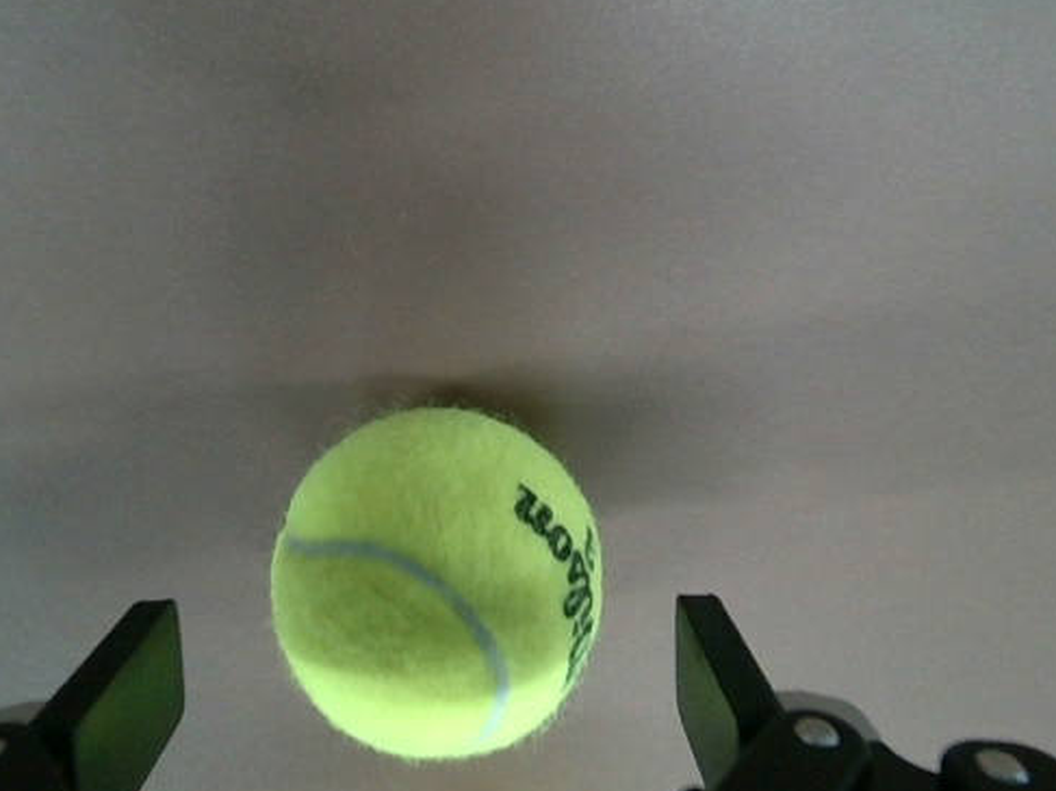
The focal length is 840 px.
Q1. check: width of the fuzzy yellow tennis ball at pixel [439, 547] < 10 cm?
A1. Yes.

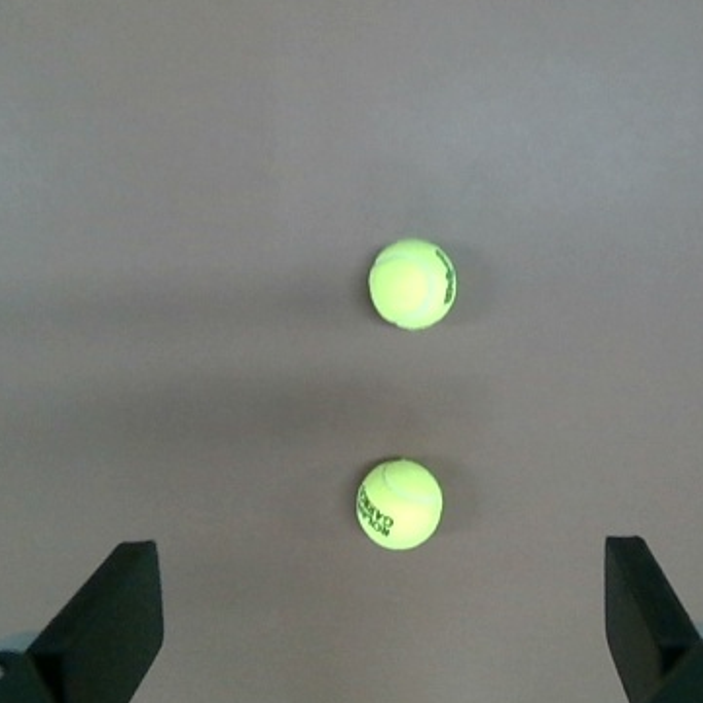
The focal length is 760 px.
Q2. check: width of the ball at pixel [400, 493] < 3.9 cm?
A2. No.

